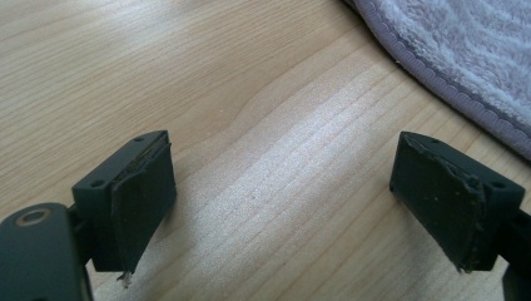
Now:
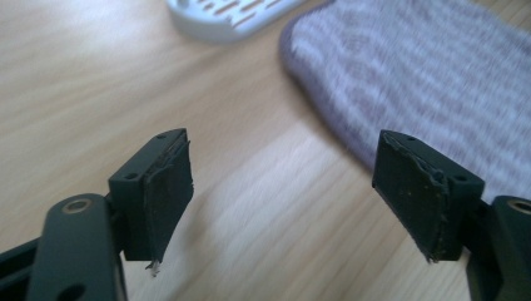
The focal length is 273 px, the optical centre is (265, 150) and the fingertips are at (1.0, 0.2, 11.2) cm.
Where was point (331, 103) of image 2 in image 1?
[380, 13]
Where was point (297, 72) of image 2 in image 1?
out of view
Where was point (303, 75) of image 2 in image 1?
out of view
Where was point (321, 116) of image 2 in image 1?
[368, 27]
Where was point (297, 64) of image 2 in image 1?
out of view
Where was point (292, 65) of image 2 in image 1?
out of view
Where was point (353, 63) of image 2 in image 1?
out of view
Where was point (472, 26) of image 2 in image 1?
out of view
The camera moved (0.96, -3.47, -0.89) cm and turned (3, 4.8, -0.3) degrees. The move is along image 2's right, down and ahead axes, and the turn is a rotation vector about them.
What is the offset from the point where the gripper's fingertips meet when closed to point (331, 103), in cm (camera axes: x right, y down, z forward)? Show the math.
Same point in image 1: (380, 13)
Lens distortion: small
With the camera's turn undone = (380, 13) rotated by (-3, -4.8, 0.3) degrees = (352, 35)
Parallax in y = 35 − 103 = -68 px
Pixels from centre = 35 − 150 = -115 px
Depth = (focal length × move down − pixels from centre × move ahead) / parallax = (273 × (-3.47) − (-115) × (-0.89)) / (-68) = (-947.31 − 102.35) / (-68) = -1049.66 / (-68) = 15.4 cm
Right of the camera = (x − centre x) × depth / focal length = (331 − 265) × 15.4 / 273 = 3.7 cm
Down from the camera = (y − centre y) × depth / focal length = (103 − 150) × 15.4 / 273 = -2.7 cm
From the fingertips = (right, down, depth) − fingertips = (3.7, -2.7, 15.4) − (1.0, 0.2, 11.2) = (2.7, -2.9, 4.2) cm
Is that point where the fingertips would close? no
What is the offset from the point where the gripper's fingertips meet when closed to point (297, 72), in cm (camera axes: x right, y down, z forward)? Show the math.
Same point in image 1: out of view, so can't triangulate
Depth by eye ≈ 15.9 cm
Right of the camera = (x − centre x) × depth / focal length = (297 − 265) × 15.9 / 273 = 1.9 cm
Down from the camera = (y − centre y) × depth / focal length = (72 − 150) × 15.9 / 273 = -4.5 cm
From the fingertips = (right, down, depth) − fingertips = (1.9, -4.5, 15.9) − (1.0, 0.2, 11.2) = (0.9, -4.7, 4.7) cm
Is that point where the fingertips would close? no
